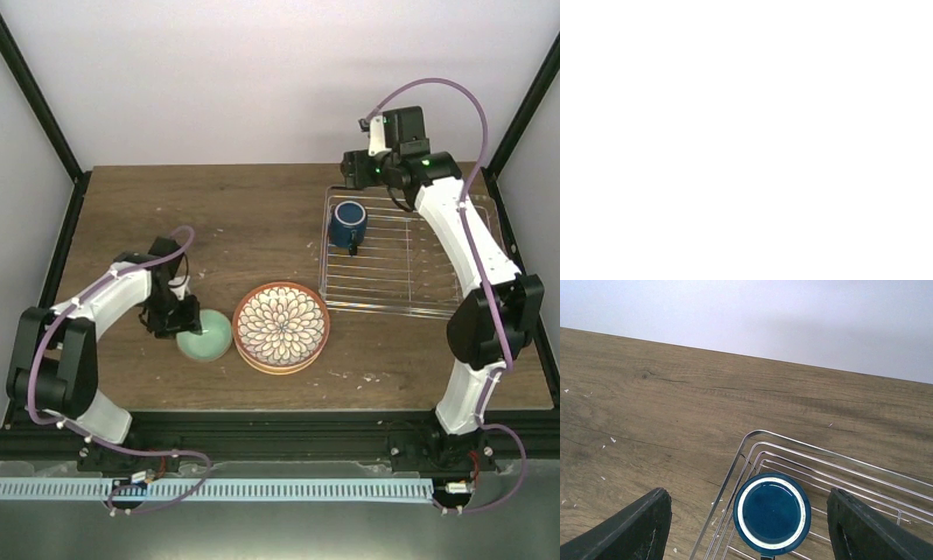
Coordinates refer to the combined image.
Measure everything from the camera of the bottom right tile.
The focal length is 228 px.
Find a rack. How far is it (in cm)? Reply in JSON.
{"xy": [839, 461], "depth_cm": 35.7}
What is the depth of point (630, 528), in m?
0.064
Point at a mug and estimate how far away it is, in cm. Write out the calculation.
Location: (772, 514)
Edge pixels: (743, 484), (801, 543)
Size in the image = sqrt((801 - 743)^2 + (543 - 484)^2) = 83 px
Physical size: about 8.1 cm
Depth = focal length * physical size / size in the image = 228 * 8.1 / 83 = 22.3 cm
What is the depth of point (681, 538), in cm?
34.1
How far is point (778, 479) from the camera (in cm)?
24.7
